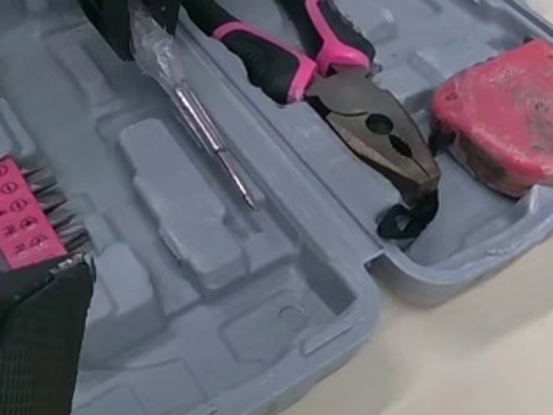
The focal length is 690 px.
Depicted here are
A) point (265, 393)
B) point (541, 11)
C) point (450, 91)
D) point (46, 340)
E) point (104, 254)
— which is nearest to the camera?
point (46, 340)

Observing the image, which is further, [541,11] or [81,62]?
[541,11]

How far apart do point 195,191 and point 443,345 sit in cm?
8.6

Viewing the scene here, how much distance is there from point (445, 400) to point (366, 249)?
0.047 metres

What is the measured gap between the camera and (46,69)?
0.823 feet

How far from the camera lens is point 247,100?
237 millimetres

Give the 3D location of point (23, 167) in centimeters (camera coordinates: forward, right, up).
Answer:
(22.0, -8.2, 1.3)

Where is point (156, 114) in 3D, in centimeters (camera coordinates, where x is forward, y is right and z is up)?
(23.8, -4.2, 3.2)

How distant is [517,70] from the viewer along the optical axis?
0.807ft

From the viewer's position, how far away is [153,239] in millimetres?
207

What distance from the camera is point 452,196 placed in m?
0.226

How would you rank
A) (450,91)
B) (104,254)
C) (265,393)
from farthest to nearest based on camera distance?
(450,91), (104,254), (265,393)

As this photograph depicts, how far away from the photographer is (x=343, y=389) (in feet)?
0.615

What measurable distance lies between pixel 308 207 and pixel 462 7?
0.417ft

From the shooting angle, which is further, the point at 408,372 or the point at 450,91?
the point at 450,91

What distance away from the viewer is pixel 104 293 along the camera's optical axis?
18.6 cm

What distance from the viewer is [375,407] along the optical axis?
18.5 cm

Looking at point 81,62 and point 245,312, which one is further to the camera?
point 81,62

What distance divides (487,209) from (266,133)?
76 mm

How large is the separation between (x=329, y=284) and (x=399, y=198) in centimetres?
3.8

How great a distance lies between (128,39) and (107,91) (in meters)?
0.029

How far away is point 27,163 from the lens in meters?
0.220

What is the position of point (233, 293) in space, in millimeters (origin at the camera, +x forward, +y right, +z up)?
(197, -12, -25)
